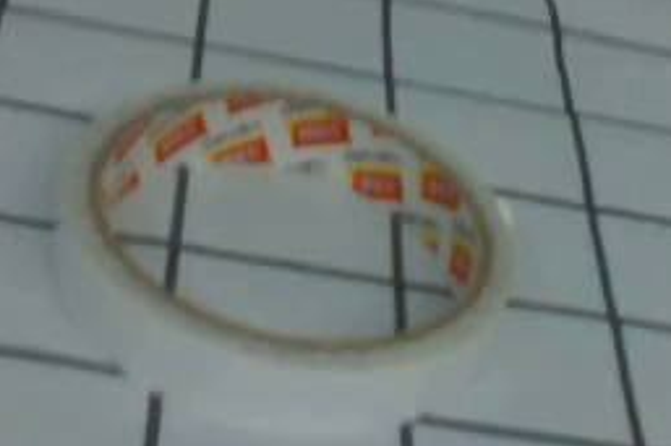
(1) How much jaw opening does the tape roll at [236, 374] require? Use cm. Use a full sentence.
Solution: Width-wise, the tape roll at [236, 374] comes in at 8.7 cm.
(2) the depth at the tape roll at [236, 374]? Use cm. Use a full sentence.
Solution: The distance between the lens and the tape roll at [236, 374] is 28.4 cm.
